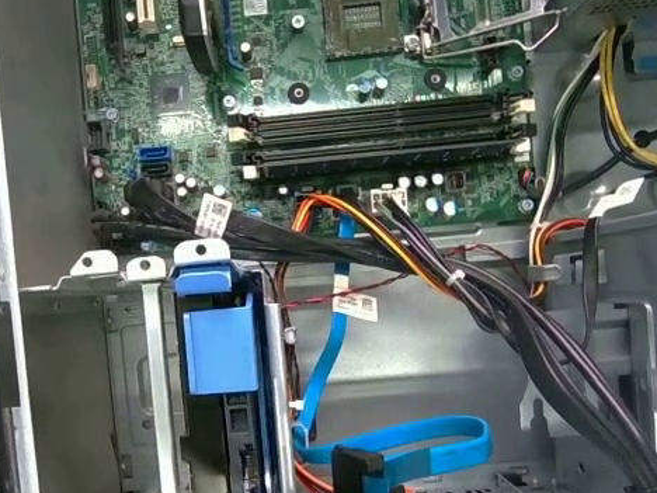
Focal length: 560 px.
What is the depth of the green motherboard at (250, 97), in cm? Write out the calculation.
Real span ≈ 24.1 cm
Endpoints: (84, 97), (524, 97)
Apparent span = 524 - 84 = 440 px
Distance = focal length · real span / apparent span = 560 · 24.1 / 440 = 30.7 cm
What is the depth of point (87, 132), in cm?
30.6
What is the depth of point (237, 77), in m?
0.311
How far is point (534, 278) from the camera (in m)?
0.286
